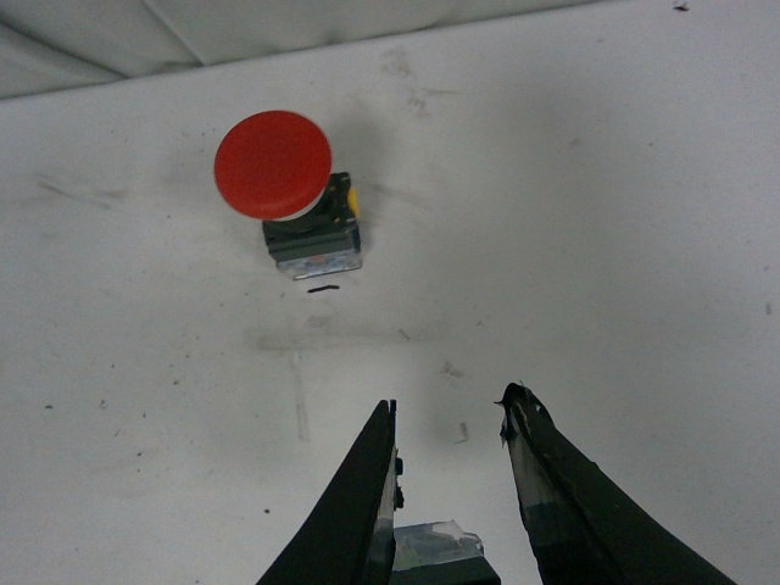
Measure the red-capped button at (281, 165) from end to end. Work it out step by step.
Actual size ≈ 3.7 cm
Opposite edges: (215, 165), (330, 165)
Apparent size = 330 - 215 = 115 px
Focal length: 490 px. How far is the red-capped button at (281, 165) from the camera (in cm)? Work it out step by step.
Distance = focal length * actual size / apparent size = 490 * 3.7 / 115 = 15.8 cm
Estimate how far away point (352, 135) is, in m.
0.233
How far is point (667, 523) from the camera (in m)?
0.182
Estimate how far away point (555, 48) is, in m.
0.237
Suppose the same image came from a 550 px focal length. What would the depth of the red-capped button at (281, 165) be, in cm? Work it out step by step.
Distance = focal length * actual size / apparent size = 550 * 3.7 / 115 = 17.7 cm
